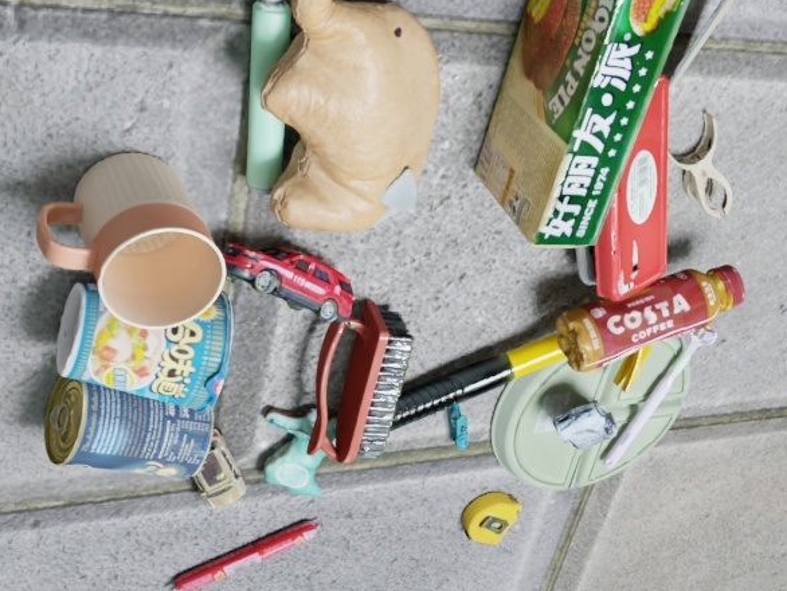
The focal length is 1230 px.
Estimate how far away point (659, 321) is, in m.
1.088
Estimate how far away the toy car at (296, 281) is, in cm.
96.9
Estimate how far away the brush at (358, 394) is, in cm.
105.7
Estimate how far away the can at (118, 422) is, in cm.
97.6
